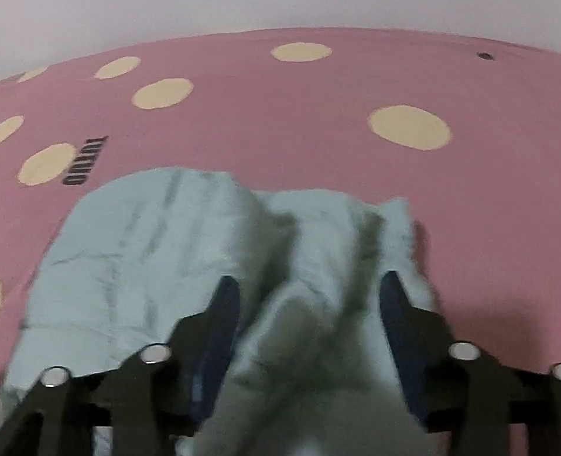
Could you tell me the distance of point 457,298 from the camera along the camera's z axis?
0.898ft

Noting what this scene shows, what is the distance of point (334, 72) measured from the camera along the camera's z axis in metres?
0.54

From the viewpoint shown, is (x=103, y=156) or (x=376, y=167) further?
(x=103, y=156)

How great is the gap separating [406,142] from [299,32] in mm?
362

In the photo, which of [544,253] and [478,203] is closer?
[544,253]

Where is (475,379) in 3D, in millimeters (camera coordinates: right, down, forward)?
(41, 34, 65)

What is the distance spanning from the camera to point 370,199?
13.94 inches

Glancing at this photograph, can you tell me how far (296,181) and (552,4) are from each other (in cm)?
67.9

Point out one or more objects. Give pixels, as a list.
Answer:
- rumpled garment (166, 248)

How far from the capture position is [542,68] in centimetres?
55.5

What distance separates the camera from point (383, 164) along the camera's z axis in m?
0.39

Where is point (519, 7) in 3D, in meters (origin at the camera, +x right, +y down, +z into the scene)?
(0.473, -0.434, 0.496)

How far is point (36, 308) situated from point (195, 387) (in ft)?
0.61

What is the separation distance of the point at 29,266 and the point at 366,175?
0.39 m

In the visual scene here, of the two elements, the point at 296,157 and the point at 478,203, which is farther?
the point at 296,157

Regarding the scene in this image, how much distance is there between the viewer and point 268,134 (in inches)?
17.28

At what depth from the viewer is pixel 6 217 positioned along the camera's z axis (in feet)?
1.24

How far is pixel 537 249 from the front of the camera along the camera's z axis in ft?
0.96
